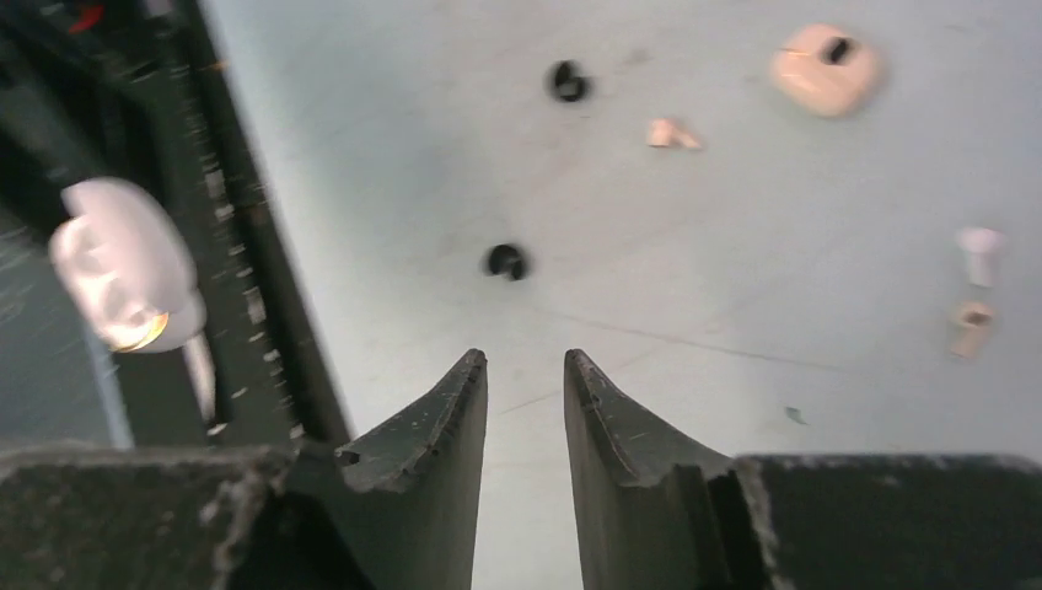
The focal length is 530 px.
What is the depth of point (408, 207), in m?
0.353
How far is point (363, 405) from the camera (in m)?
0.341
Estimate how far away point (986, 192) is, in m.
0.295
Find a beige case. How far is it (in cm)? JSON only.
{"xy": [826, 85], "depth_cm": 29.6}
